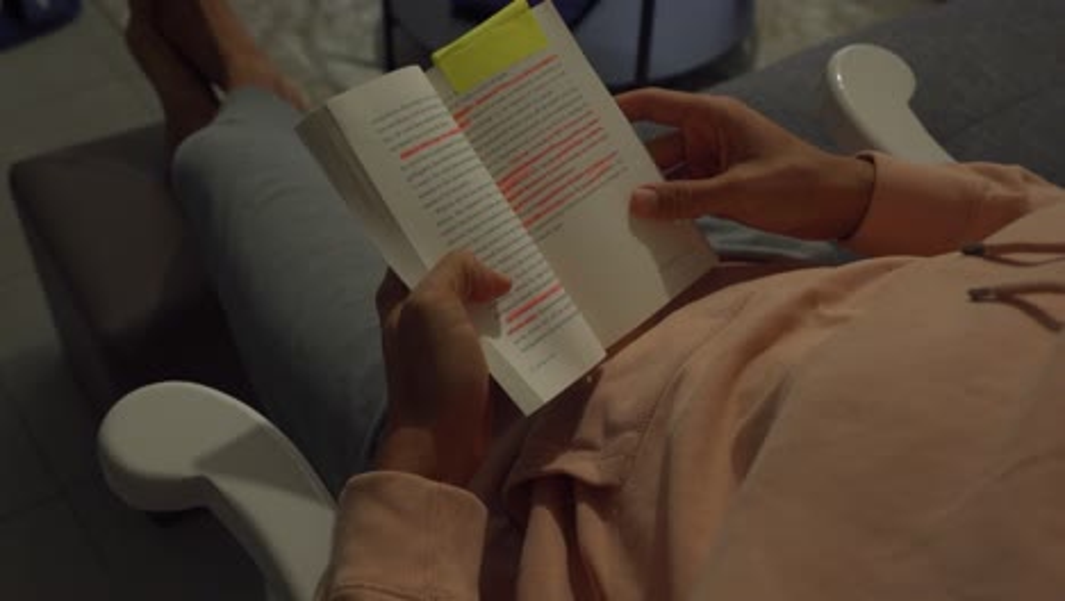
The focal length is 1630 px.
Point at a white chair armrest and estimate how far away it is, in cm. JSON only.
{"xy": [877, 105], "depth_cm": 111.7}
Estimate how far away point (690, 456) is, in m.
0.860
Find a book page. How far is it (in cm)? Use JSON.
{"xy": [474, 224], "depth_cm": 90.0}
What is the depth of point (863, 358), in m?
0.850
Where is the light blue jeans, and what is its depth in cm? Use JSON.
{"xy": [319, 276], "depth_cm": 106.6}
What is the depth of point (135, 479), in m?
0.926
